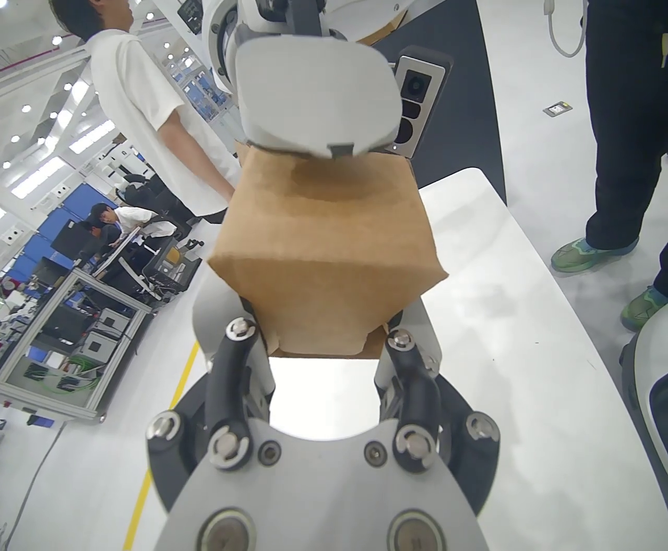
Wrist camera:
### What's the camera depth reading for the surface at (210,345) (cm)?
8.3 centimeters

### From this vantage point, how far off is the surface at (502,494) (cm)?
23.8 centimeters

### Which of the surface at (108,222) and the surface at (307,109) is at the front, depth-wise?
the surface at (307,109)

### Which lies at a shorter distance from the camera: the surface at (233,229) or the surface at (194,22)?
the surface at (233,229)

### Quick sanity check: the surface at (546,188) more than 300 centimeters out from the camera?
nope

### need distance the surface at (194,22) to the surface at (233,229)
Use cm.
765.9 centimeters

